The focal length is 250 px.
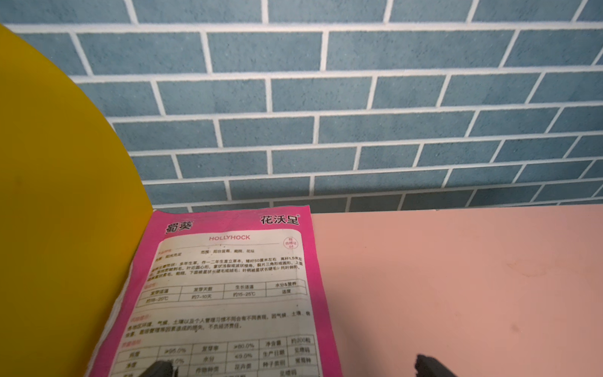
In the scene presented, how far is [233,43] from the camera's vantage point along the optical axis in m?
0.28

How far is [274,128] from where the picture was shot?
1.084 ft

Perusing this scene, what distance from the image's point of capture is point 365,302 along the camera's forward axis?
13.6 cm

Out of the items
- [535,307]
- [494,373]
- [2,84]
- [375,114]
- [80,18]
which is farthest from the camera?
[375,114]

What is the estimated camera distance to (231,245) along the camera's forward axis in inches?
6.22

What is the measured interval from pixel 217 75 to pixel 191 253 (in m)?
0.20

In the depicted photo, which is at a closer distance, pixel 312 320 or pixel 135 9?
pixel 312 320

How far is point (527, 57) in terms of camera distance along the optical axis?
0.33 m

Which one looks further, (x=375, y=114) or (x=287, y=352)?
(x=375, y=114)

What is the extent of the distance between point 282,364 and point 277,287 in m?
0.04

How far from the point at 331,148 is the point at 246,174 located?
0.12 m

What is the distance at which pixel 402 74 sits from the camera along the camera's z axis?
1.034 feet

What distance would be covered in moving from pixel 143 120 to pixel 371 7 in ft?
0.90

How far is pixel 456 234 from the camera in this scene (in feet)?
0.60

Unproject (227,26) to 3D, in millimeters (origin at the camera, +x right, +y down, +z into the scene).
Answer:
(-74, -147, 266)

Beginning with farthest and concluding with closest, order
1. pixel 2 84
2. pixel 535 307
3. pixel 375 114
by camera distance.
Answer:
1. pixel 375 114
2. pixel 535 307
3. pixel 2 84

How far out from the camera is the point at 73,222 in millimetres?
108

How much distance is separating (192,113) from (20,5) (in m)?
0.15

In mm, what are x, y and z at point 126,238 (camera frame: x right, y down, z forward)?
(-104, 28, 144)

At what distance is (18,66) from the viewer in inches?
3.69

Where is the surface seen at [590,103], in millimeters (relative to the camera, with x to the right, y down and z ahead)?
(391, -106, 372)

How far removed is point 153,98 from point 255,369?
29.0 cm

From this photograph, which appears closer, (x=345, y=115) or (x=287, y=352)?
(x=287, y=352)
